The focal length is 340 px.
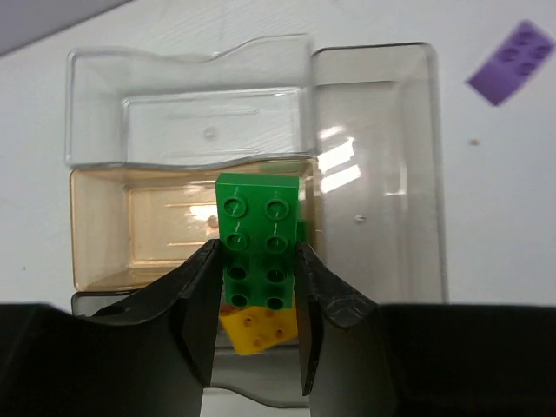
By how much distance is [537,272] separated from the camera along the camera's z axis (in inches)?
10.63

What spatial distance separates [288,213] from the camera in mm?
129

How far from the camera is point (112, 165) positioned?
0.710 ft

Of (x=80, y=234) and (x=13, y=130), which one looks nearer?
(x=80, y=234)

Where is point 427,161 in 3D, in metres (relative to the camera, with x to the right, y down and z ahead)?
(0.126, -0.041, 0.274)

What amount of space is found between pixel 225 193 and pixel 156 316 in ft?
0.218

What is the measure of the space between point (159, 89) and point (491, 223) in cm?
29.0

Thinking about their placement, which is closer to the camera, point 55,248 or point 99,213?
point 99,213

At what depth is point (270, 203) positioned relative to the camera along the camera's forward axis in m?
0.129

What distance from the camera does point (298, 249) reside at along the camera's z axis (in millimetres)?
132

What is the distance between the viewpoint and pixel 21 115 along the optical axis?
0.287 meters

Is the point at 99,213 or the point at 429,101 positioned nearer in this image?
the point at 99,213

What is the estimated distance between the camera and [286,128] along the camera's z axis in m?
0.278

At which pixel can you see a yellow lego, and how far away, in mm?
(256, 332), 234 mm

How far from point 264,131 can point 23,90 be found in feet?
0.688

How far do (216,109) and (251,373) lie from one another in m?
0.219

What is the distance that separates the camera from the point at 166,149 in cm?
28.1

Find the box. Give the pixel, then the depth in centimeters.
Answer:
(382,244), 27.5 centimeters

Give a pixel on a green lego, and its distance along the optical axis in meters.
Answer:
(256, 218), 0.131 meters

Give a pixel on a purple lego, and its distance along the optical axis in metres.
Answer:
[512, 61], 0.256 metres

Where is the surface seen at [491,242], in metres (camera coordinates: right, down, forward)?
(0.177, 0.025, 0.272)
